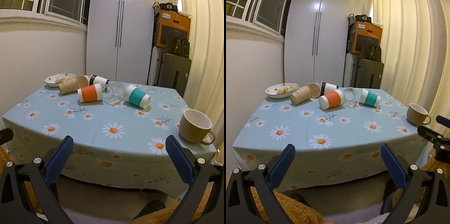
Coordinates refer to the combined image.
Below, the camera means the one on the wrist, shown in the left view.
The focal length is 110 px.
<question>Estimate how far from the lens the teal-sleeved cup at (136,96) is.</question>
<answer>0.414 m</answer>
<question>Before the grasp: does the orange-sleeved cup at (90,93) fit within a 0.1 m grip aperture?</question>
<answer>yes</answer>
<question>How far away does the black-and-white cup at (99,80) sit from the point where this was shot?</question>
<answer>0.529 m</answer>
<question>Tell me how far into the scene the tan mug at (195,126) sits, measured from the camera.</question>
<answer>0.239 m</answer>
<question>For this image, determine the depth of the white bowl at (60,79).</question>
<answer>0.592 m</answer>
